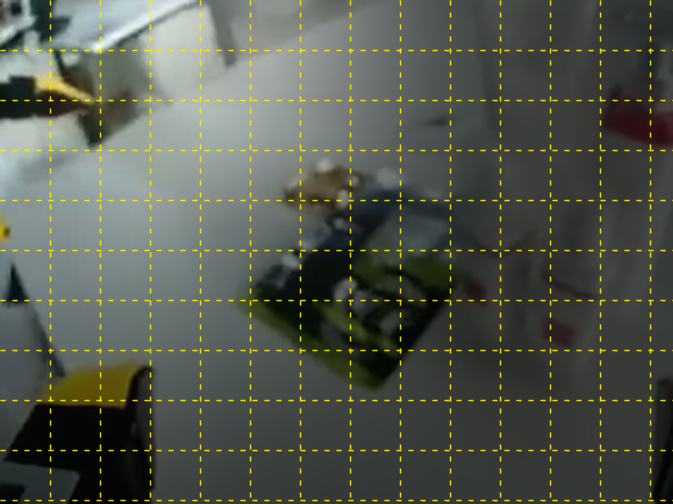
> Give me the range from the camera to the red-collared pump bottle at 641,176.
Around 0.164 m
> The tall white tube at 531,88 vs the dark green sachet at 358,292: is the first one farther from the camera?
No
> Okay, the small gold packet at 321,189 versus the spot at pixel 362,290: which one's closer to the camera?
The spot at pixel 362,290
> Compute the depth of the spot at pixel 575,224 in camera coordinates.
Around 0.150 m
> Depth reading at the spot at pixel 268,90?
Around 0.572 m
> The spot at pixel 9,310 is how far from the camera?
Around 0.333 m
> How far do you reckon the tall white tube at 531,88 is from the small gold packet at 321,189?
Around 0.217 m
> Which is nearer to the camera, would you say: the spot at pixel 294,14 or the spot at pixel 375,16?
The spot at pixel 375,16
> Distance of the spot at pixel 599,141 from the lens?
Around 0.174 m
